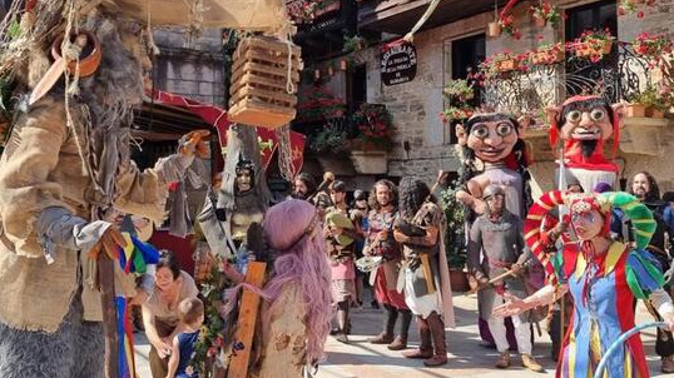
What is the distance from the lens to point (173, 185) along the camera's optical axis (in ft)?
10.8

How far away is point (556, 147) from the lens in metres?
4.55

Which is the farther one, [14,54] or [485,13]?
[485,13]

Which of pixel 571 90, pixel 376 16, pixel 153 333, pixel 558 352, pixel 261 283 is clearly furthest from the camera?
pixel 376 16

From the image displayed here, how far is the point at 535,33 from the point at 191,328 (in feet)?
32.6

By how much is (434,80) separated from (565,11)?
3264 mm

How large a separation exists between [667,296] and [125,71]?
290 centimetres

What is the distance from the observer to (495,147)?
237 inches

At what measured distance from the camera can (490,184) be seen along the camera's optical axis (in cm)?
607

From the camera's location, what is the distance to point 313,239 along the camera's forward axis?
3129mm

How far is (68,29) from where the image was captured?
95.4 inches

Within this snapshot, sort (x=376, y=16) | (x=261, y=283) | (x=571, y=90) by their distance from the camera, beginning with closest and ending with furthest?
(x=261, y=283), (x=571, y=90), (x=376, y=16)

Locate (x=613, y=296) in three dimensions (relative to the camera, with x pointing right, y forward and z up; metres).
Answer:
(1.43, 3.33, -0.55)

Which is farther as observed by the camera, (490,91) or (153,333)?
(490,91)

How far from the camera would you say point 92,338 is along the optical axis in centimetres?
265

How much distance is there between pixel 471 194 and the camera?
6204 millimetres

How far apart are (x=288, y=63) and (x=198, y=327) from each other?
160cm

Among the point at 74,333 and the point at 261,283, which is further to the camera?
the point at 261,283

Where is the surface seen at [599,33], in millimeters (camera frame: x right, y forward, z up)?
(4144, 9893, 2468)

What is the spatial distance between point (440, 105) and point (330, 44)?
4316 millimetres

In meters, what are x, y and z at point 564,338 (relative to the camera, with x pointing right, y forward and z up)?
(1.27, 3.60, -0.83)

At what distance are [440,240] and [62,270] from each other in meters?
4.15

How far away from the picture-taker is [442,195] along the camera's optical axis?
11.3m
